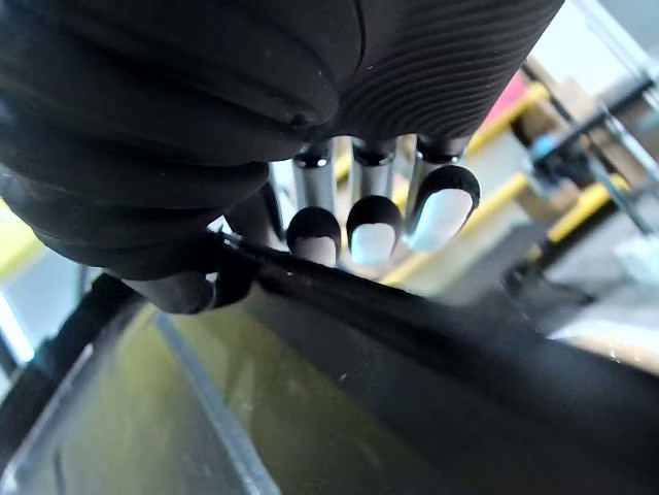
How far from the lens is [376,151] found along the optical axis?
0.399ft

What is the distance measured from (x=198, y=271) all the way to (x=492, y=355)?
71 mm

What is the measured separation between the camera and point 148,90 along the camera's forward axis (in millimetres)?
43

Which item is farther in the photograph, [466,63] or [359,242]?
[359,242]

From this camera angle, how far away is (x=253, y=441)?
82 mm

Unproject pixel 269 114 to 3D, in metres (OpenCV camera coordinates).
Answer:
(-0.009, -0.026, 0.056)

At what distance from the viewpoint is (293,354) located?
81 mm

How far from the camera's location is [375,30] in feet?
0.176

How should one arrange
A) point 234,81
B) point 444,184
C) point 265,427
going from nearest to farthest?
point 234,81 → point 265,427 → point 444,184

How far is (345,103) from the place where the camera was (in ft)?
0.241

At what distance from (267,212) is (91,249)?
0.208 ft

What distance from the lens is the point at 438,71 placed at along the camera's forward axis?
66 mm

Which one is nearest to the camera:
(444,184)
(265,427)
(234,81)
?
(234,81)

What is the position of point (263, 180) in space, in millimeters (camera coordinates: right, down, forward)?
(-13, -18, 70)

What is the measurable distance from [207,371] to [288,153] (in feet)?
0.243

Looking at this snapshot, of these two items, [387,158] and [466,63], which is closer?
[466,63]

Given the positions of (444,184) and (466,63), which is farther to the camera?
(444,184)

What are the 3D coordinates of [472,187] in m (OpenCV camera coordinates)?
(0.055, -0.027, 0.114)

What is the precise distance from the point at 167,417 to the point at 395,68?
5.13 inches

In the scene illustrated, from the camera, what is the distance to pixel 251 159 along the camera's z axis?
0.061 metres

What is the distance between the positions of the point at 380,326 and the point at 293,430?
0.034m

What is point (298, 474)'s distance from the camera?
0.071 metres
